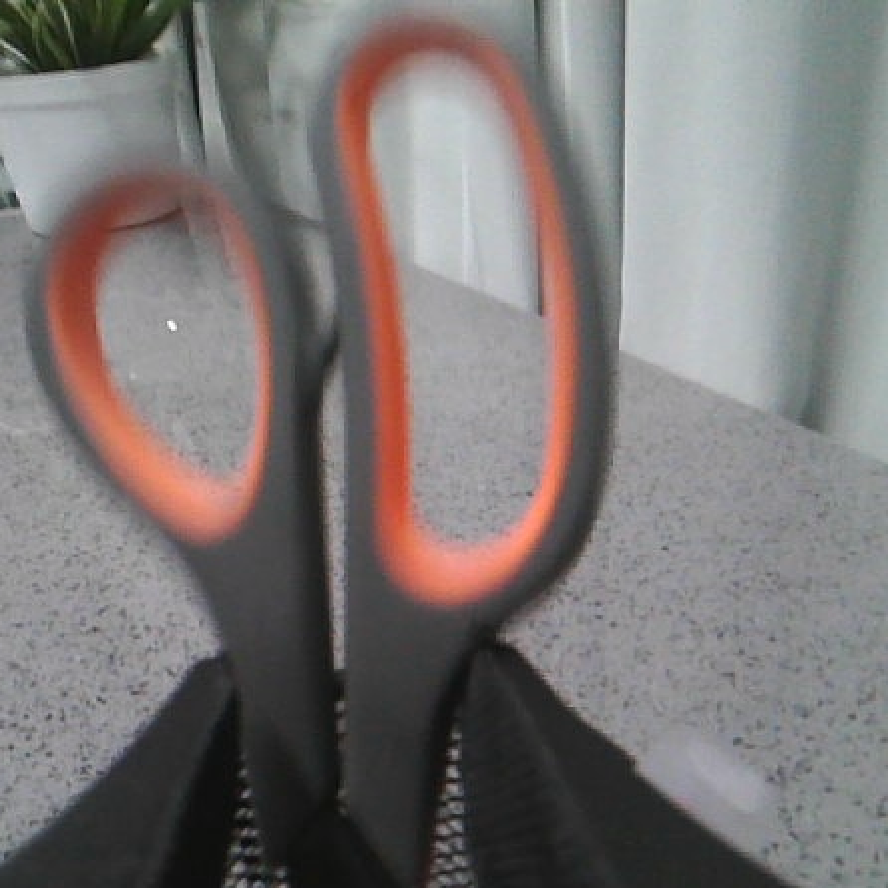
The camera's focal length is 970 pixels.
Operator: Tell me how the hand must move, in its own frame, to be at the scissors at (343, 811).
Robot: About 2 mm left, 4 mm down and 11 mm back.
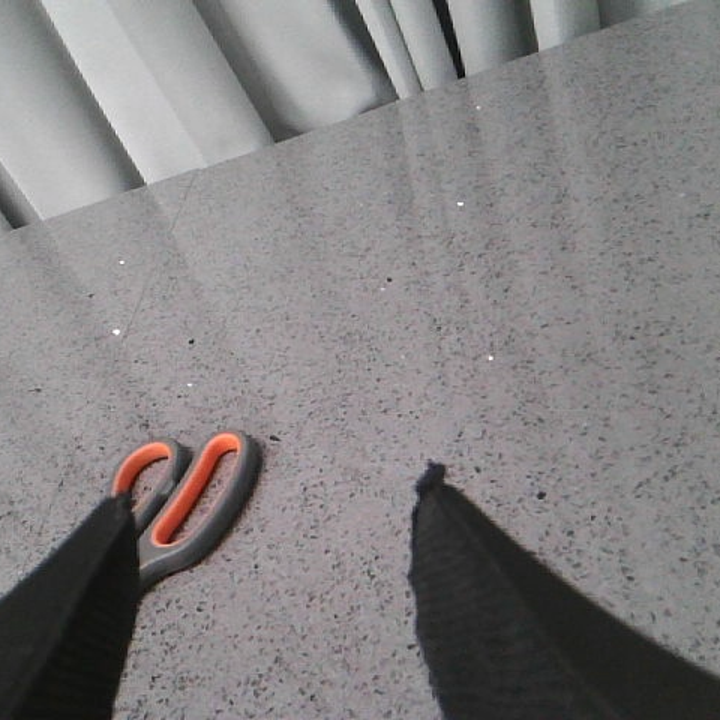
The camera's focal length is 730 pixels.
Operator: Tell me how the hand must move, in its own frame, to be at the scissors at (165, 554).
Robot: About 46 mm left, 118 mm down and 158 mm forward.
